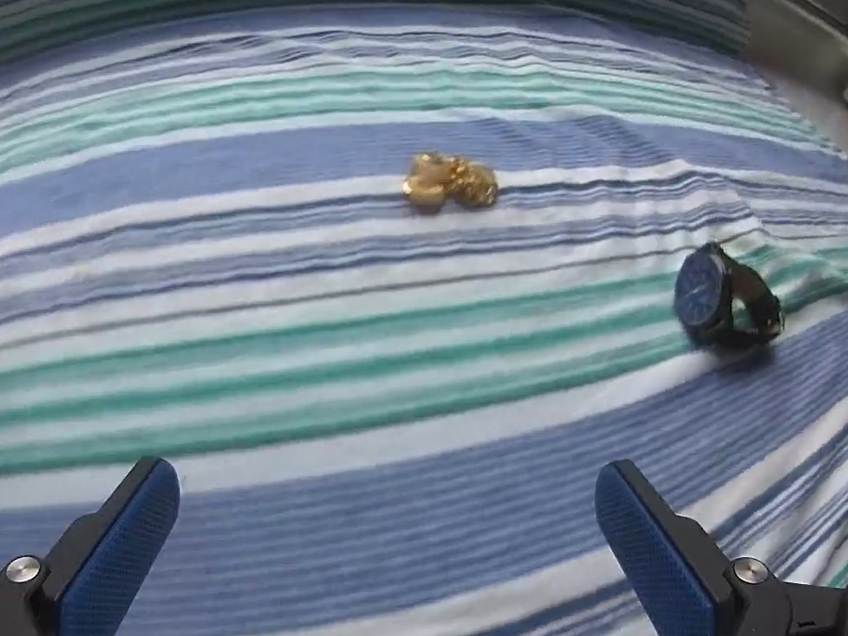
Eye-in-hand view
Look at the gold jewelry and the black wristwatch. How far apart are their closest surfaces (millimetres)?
About 104 mm.
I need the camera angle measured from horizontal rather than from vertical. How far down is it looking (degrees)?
About 55 deg.
